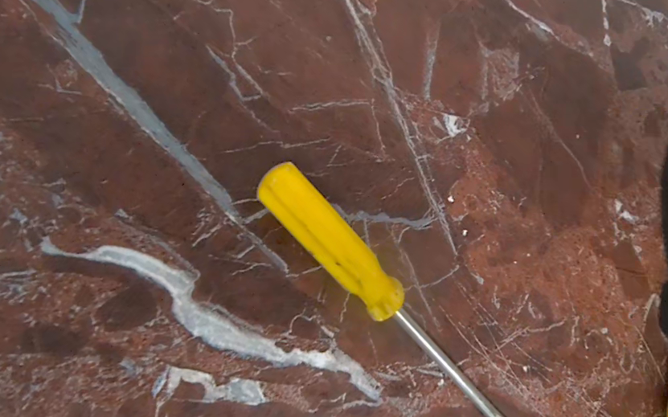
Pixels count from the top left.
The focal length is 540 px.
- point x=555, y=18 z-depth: 27.4 cm
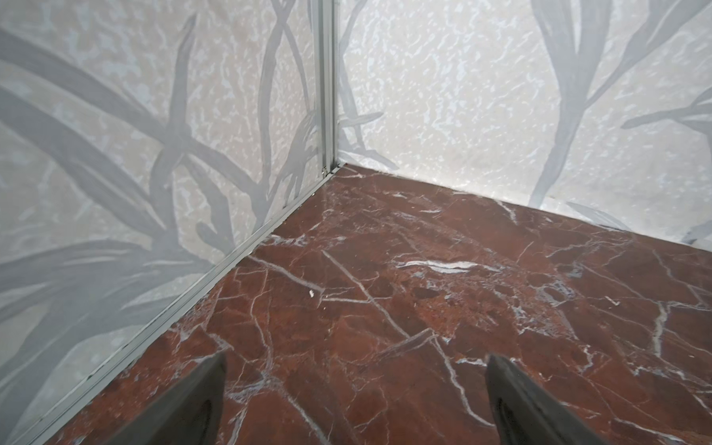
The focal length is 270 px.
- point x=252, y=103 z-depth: 36.0 cm
